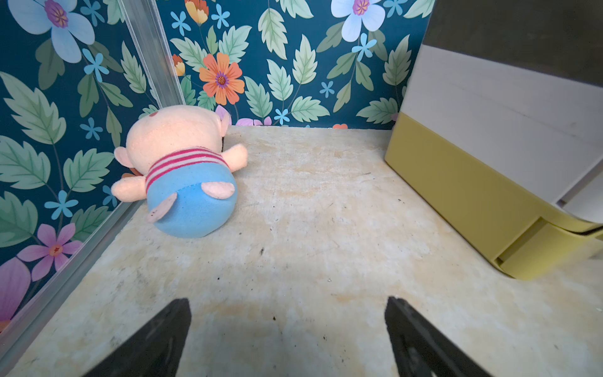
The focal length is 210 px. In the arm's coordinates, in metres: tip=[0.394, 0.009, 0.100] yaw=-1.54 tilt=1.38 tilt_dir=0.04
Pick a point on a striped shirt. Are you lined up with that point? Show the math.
Striped shirt: at (198, 155)
Where the gripper would land if it went straight down: (292, 369)
Offset right in the picture ≈ -0.098 m
Offset up in the picture ≈ 0.147 m
Picture right, in the arm's axes = (cos(yaw), sin(yaw)) = (cos(-1.54), sin(-1.54)) = (0.031, -1.000)
Picture up, in the arm's axes = (-sin(yaw), cos(yaw)) = (1.000, 0.031)
Move = offset right × picture right + offset up × picture up = -0.098 × (0.031, -1.000) + 0.147 × (1.000, 0.031) = (0.144, 0.103) m
Goal = tip + move = (0.394, 0.009) + (0.144, 0.103) = (0.538, 0.112) m
Length of the move = √(0.144² + 0.103²) = 0.177 m
Lined up (within 0.02 m)? 0.177 ≥ 0.02, so no
